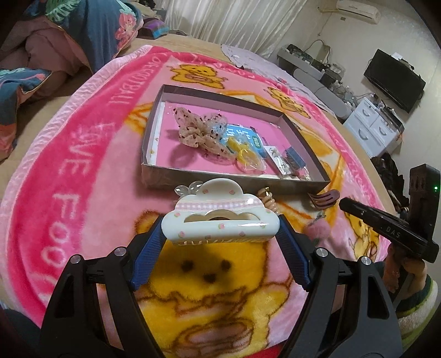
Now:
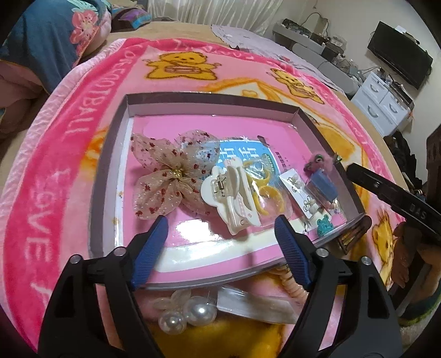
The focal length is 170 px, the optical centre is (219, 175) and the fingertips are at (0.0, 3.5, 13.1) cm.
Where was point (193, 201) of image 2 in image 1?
[212, 145]
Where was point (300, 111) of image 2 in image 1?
[285, 116]
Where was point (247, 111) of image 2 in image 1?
[244, 111]
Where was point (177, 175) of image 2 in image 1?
[199, 134]
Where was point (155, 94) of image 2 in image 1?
[183, 88]
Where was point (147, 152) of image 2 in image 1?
[183, 117]
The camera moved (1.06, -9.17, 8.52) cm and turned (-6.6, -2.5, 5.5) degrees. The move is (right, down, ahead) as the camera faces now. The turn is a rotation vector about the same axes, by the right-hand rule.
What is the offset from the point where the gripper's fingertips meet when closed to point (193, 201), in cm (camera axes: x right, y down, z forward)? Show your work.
Match in image 1: (212, 145)
Lens distortion: small
Corrected for the turn = (212, 145) rotated by (6.6, 2.5, -5.5) degrees = (215, 125)
Disparity in y = 125 - 201 = -76 px
Pixels from centre = 125 - 175 = -50 px
Depth = (focal length × move down - pixels from centre × move ahead) / disparity = (170 × (-9.17) - (-50) × 8.52) / (-76) = (-1558.9 - (-426)) / (-76) = -1132.9 / (-76) = 14.9 cm
Right of the camera = (x - centre x) × depth / focal length = (193 - 219) × 14.9 / 170 = -2.3 cm
Down from the camera = (y - centre y) × depth / focal length = (201 - 175) × 14.9 / 170 = 2.3 cm
From the fingertips = (right, down, depth) - fingertips = (-2.3, 2.3, 14.9) - (0.0, 3.5, 13.1) = (-2.3, -1.2, 1.8) cm
Between the fingers? no
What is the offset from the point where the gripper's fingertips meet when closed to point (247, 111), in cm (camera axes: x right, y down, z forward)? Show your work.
Match in image 1: (244, 111)
Lens distortion: too large to triangulate
Depth ≈ 26.7 cm
Right of the camera ≈ 4.7 cm
Down from the camera ≈ -10.7 cm
From the fingertips = (right, down, depth) - fingertips = (4.7, -10.7, 26.7) - (0.0, 3.5, 13.1) = (4.7, -14.2, 13.6) cm
Between the fingers? no
